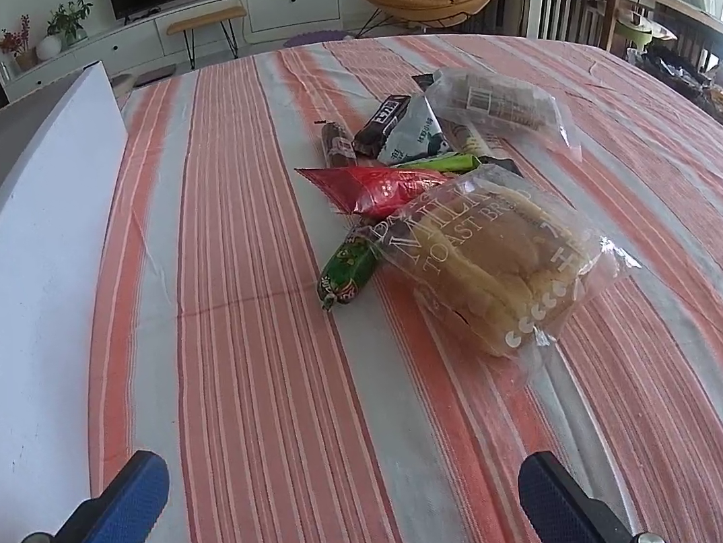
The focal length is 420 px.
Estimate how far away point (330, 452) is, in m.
0.17
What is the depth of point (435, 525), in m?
0.15
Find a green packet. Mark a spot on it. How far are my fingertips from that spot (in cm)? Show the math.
Where the fingertips would meet: at (339, 442), depth ≈ 13.1 cm
Green packet: at (352, 265), depth ≈ 20.4 cm
Forward = object depth - fingertip depth = 20.4 - 13.1 = 7.3 cm
Right of the fingertips ≈ 0.6 cm
Down from the fingertips ≈ -6.9 cm
Straight-line distance = √(forward² + right² + down²) = √(7.3² + 0.6² + (-6.9)²) = 10.1 cm
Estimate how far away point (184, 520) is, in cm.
15.6
